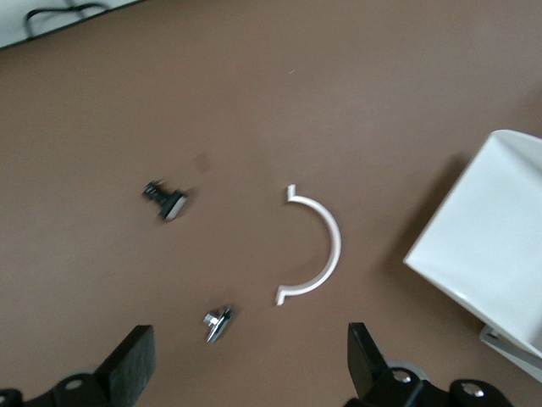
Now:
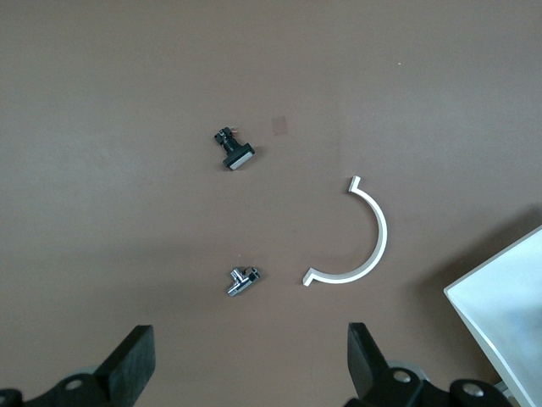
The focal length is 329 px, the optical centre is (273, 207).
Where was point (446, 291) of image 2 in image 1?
[406, 261]
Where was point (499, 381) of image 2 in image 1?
[483, 325]
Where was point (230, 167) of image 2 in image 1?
[168, 217]
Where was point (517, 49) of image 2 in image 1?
[386, 30]
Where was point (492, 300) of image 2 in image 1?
[449, 254]
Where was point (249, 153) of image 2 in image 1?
[182, 198]
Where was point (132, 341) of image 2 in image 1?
on the gripper
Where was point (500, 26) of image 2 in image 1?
[364, 15]
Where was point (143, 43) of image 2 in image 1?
[41, 128]
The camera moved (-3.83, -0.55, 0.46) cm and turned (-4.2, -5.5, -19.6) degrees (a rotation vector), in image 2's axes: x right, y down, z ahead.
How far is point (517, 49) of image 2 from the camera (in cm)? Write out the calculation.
In image 1: (386, 30)
Lens distortion: small
Without the rotation = (386, 30) rotated by (4.2, 5.5, 19.6) degrees = (490, 48)
Parallax in x = 490 − 517 = -27 px
Pixels from centre = 490 − 273 = 217 px
Depth = (focal length × move right − pixels from centre × move ahead) ÷ parallax = (329 × (-3.83) − 217 × 0.46) ÷ (-27) = (-1260.07 − 99.82) ÷ (-27) = -1359.89 ÷ (-27) = 50.4 cm
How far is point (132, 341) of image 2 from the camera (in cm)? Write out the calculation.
In image 1: it moves with the camera, so can't triangulate
Depth ≈ 13.2 cm
